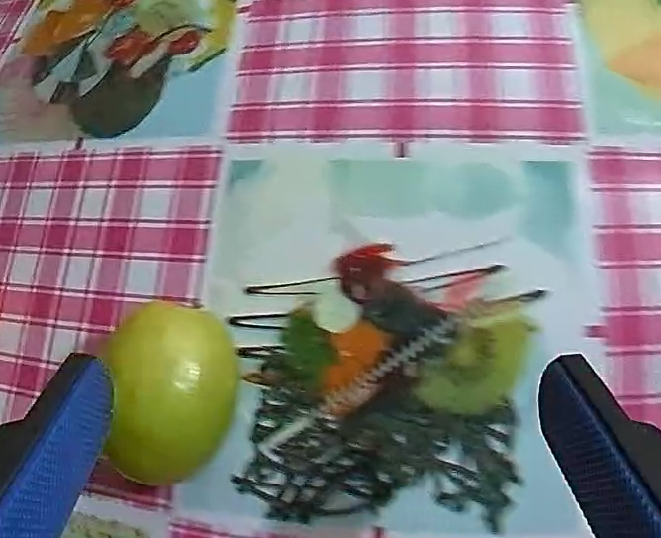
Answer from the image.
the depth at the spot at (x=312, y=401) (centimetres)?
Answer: about 17.4cm
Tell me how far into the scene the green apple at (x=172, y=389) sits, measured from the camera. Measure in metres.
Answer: about 0.146m
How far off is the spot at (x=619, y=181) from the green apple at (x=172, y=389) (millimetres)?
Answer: about 146mm
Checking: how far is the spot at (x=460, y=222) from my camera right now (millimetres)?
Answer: about 183mm
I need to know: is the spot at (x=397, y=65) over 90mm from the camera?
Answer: yes
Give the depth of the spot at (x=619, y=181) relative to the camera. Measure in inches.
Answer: about 7.0in
